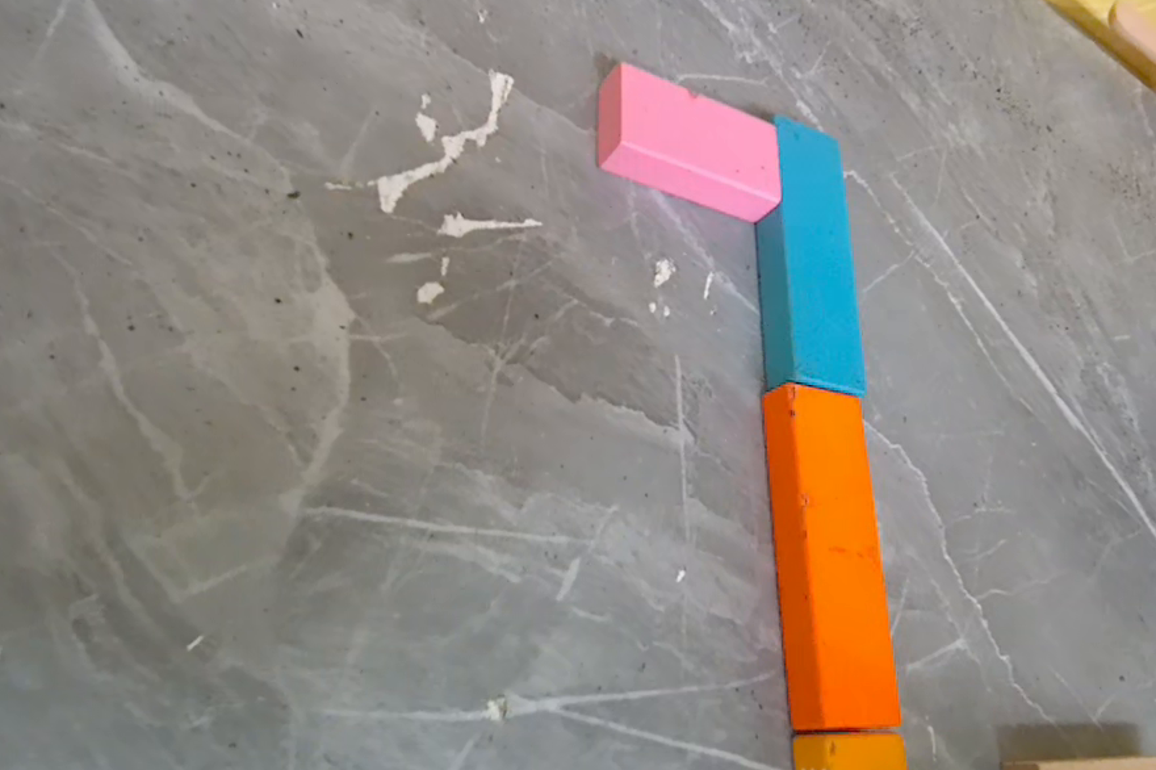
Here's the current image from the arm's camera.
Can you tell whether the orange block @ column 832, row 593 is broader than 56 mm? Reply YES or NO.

NO

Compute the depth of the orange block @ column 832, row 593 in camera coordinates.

243 mm

